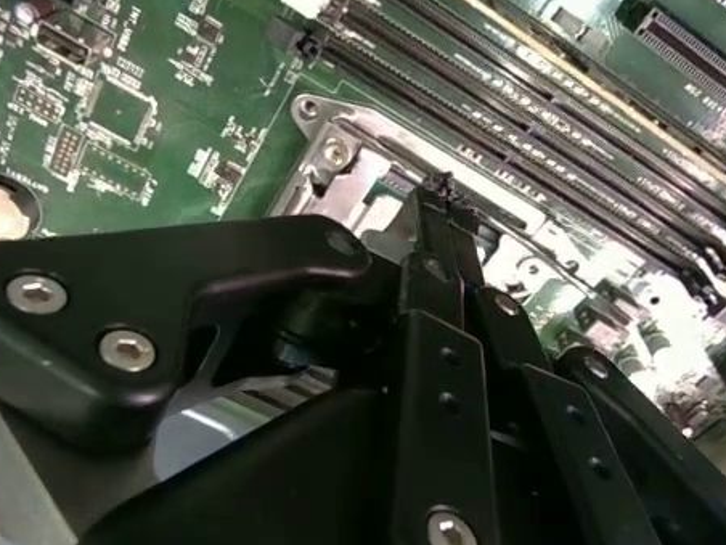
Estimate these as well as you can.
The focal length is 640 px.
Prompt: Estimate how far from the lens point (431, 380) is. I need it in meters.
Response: That's 0.085 meters.

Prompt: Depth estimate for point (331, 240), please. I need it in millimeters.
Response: About 113 millimeters.

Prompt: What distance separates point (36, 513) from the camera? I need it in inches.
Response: That's 2.7 inches.

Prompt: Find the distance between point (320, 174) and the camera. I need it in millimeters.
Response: Roughly 184 millimeters.

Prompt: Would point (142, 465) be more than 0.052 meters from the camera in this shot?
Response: Yes

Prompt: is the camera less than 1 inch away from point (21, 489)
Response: No

